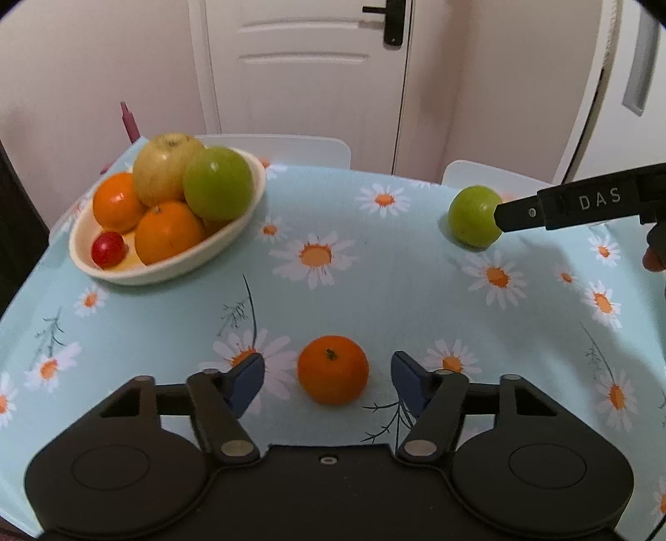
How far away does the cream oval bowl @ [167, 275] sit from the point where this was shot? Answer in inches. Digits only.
8.0
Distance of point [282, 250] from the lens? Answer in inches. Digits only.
9.7
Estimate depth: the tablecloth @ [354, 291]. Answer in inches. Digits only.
8.7
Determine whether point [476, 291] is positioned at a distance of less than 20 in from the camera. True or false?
true
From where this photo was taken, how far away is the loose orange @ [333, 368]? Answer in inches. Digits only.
6.1
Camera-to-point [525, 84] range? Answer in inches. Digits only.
15.1
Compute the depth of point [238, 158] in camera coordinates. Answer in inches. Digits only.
7.8
